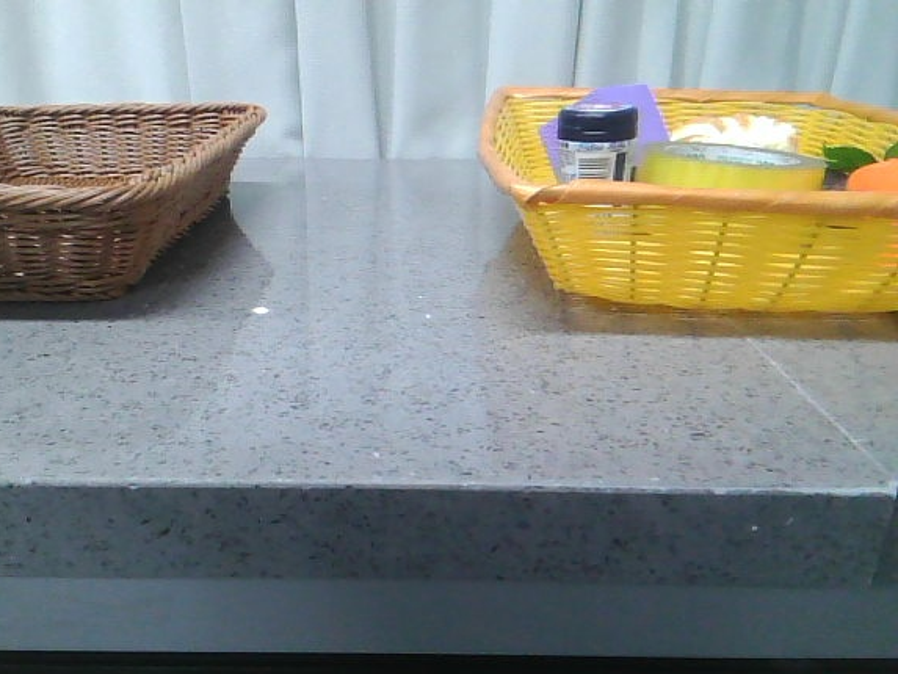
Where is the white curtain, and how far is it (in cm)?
(323, 80), 80.0 cm
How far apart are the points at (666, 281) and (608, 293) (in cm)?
2.7
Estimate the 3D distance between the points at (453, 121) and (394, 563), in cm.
66.7
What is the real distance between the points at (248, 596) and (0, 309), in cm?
22.0
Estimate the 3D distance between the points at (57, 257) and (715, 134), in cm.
47.6
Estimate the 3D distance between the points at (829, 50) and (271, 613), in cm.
85.1
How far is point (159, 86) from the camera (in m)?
0.828
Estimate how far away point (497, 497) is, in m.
0.251
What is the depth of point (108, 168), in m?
0.659
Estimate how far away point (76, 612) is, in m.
0.297
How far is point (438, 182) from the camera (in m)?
0.854
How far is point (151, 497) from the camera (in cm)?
25.5
